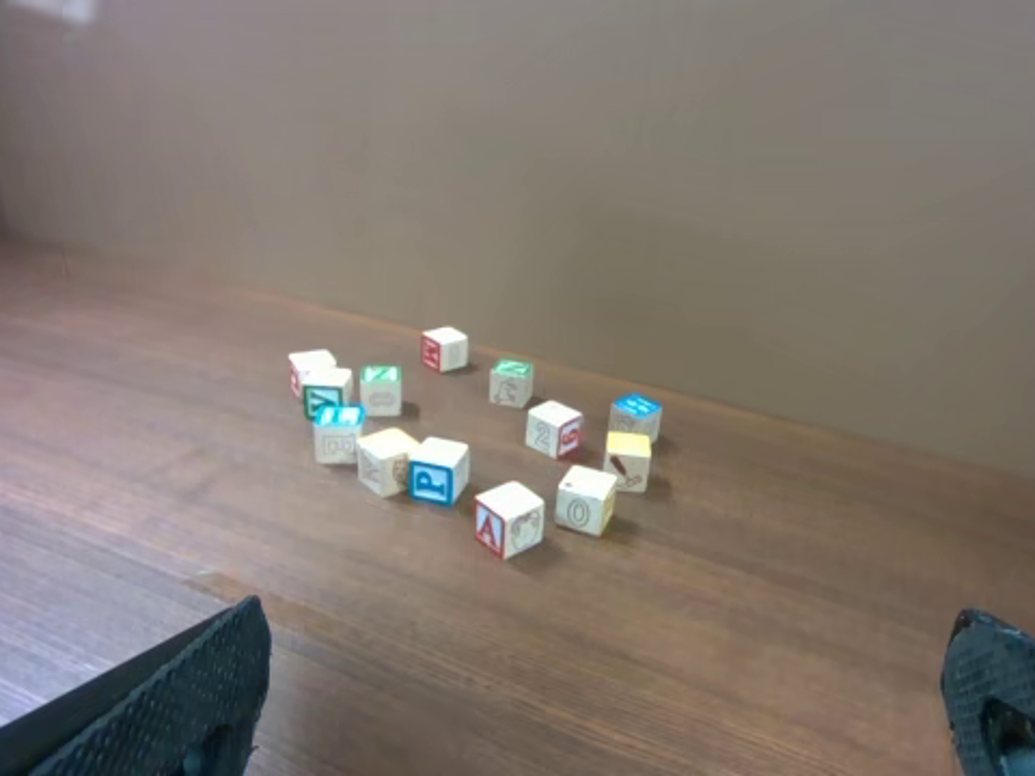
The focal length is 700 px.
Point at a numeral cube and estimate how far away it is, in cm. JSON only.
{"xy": [507, 505], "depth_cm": 40.1}
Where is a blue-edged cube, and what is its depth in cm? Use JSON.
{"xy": [339, 421], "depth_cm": 46.7}
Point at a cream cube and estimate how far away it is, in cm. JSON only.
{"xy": [382, 449], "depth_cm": 44.1}
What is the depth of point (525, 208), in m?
0.640
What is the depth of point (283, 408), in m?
0.534
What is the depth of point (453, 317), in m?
0.708
